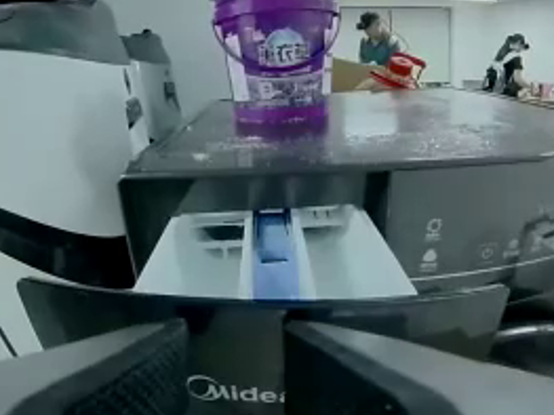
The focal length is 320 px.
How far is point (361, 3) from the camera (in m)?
5.314
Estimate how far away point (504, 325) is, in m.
0.225
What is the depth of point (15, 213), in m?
0.409
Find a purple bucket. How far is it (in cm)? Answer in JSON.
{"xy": [277, 28], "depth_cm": 36.0}
